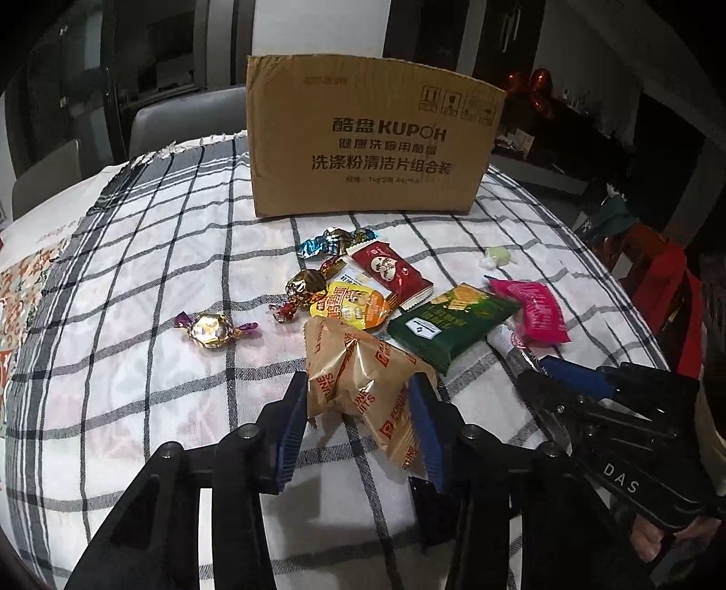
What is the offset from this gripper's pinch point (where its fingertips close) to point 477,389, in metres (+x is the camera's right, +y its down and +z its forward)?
(0.072, 0.015, 0.025)

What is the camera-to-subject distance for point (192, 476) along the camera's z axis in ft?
0.202

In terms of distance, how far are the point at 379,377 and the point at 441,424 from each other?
35 mm

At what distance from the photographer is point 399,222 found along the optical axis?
0.864 ft

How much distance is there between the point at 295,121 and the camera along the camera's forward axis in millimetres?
175

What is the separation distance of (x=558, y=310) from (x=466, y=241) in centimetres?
11.6

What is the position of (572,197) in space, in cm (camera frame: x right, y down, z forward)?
(259.5, -135.4, 247.2)

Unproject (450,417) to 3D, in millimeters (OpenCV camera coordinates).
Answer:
(31, 37, 86)

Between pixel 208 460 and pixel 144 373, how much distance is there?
111 mm

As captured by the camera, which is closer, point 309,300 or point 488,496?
point 488,496

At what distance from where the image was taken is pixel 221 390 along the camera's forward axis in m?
0.137

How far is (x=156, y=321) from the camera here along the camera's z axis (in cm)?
16.0

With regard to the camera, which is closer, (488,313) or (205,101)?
(488,313)

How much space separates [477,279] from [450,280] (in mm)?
28

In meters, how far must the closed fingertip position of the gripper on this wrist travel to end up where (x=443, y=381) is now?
0.057

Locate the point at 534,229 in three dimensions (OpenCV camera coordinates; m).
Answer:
(0.230, -0.104, 0.306)

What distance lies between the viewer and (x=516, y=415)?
14.5 centimetres

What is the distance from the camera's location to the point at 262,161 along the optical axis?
0.194 meters

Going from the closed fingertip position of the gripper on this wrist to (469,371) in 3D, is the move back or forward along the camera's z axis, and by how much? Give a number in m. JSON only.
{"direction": "forward", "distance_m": 0.033}

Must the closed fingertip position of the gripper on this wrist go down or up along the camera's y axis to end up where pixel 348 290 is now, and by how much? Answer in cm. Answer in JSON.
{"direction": "up", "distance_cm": 4.6}

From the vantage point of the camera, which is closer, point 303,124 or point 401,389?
point 401,389

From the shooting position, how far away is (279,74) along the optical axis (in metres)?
0.141

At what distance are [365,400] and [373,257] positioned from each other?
118 mm

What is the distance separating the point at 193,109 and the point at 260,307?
59.5cm

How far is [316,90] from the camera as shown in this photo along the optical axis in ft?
0.517

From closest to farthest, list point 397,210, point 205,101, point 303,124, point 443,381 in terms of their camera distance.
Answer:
1. point 443,381
2. point 303,124
3. point 397,210
4. point 205,101

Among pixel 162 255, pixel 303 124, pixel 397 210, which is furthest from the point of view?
pixel 397 210
